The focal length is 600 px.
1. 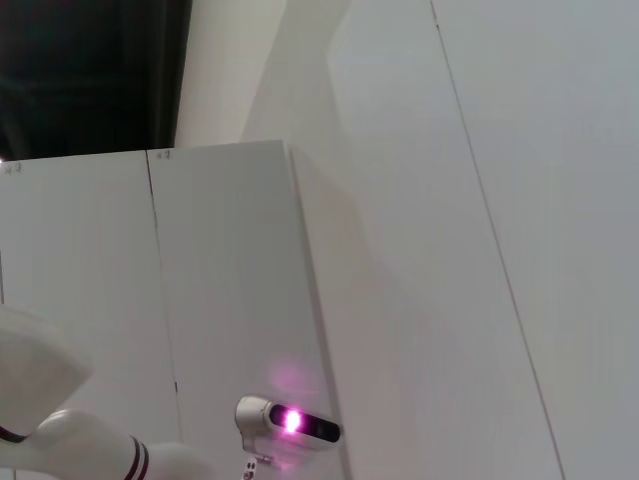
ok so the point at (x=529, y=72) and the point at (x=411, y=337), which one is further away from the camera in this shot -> point at (x=411, y=337)
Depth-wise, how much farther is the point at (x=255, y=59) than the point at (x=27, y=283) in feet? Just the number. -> 1.2
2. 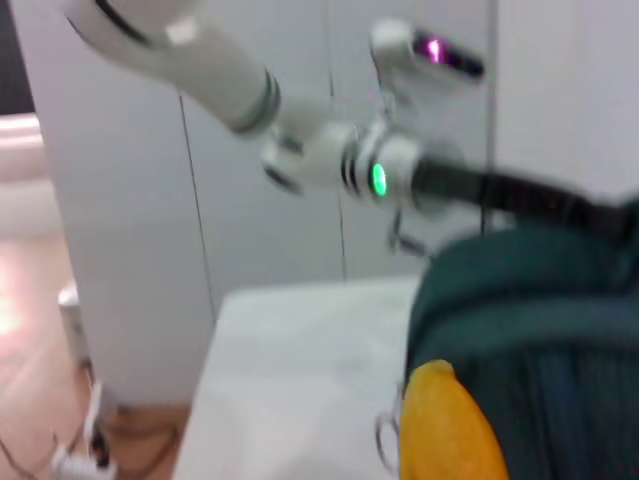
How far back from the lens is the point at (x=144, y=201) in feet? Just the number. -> 5.3
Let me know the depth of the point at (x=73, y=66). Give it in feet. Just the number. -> 4.9
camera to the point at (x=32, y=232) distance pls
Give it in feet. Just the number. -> 12.7
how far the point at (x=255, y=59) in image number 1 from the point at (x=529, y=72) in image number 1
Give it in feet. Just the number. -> 3.9
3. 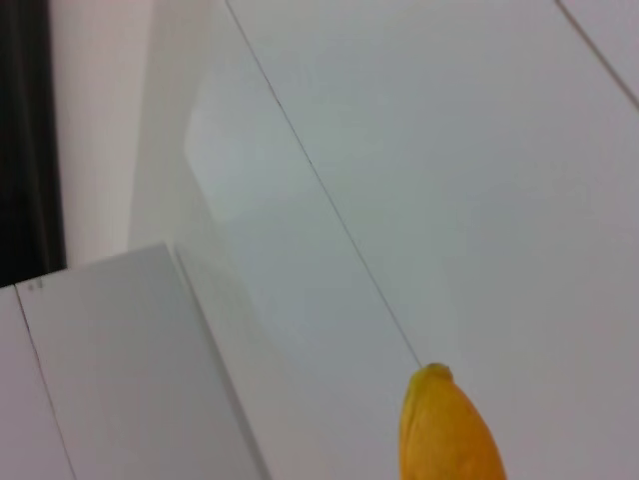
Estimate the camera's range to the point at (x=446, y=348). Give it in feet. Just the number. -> 1.8
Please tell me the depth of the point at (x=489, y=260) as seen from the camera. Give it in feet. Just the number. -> 1.5
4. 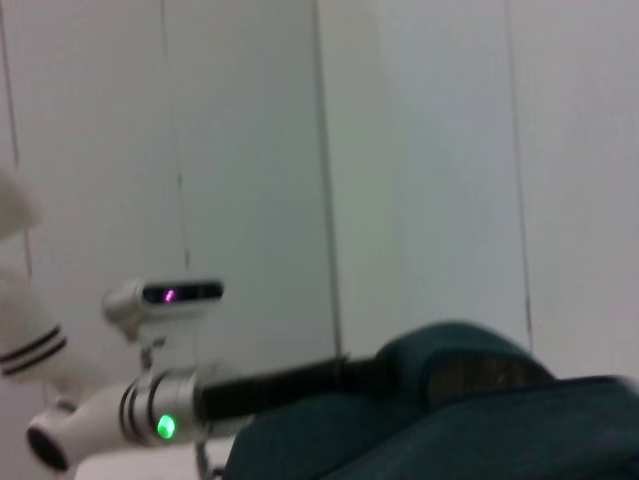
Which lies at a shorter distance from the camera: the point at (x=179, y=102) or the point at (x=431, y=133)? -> point at (x=431, y=133)
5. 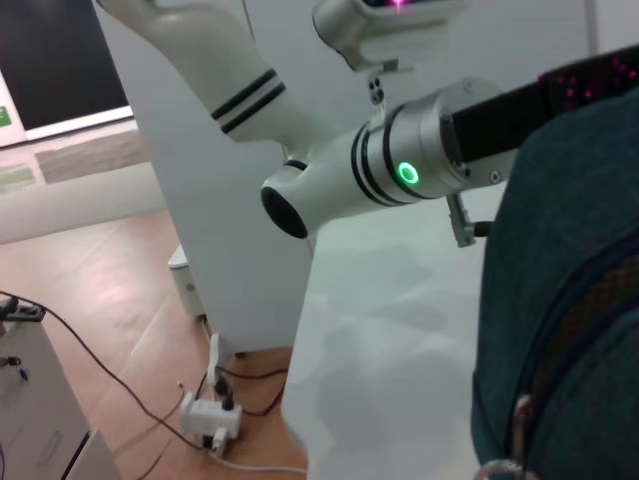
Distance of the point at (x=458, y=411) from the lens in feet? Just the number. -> 1.2
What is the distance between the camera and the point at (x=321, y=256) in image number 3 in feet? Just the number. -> 2.3
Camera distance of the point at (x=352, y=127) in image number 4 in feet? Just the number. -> 4.4
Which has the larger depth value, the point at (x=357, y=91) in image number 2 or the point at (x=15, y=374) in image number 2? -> point at (x=15, y=374) in image number 2
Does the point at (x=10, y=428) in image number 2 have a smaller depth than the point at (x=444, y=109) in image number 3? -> No.
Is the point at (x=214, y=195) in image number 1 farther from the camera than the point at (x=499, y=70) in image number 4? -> Yes.
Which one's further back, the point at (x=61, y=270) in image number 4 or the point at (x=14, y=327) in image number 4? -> point at (x=61, y=270) in image number 4
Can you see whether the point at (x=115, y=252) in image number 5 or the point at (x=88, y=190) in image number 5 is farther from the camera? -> point at (x=88, y=190) in image number 5
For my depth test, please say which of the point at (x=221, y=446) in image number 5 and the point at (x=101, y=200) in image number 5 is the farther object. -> point at (x=101, y=200) in image number 5
